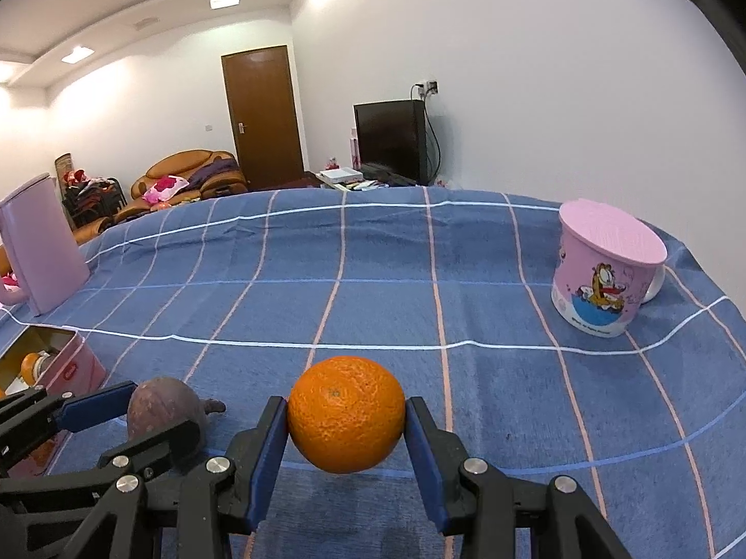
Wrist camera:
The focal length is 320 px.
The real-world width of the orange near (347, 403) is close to 42 millimetres.
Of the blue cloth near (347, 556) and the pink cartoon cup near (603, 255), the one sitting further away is the pink cartoon cup.
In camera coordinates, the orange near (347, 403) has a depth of 104 millimetres.
